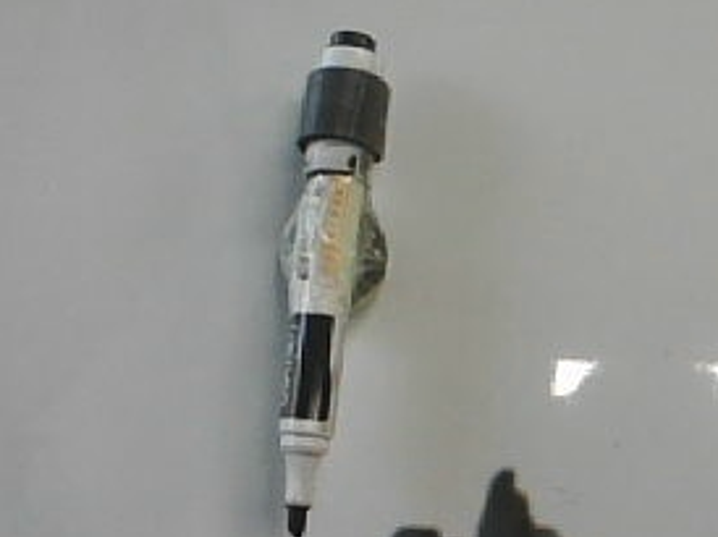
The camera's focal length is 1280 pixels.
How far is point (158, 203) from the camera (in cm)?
37.2
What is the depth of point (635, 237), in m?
0.37
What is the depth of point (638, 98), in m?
0.38
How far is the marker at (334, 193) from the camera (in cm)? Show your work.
Actual span ~ 11.3 cm
Edges: (331, 441), (337, 33)
Apparent span = sqrt((337 - 331)**2 + (441 - 33)**2) = 408 px
Distance = focal length * actual span / apparent span = 1280 * 11.3 / 408 = 35.5 cm
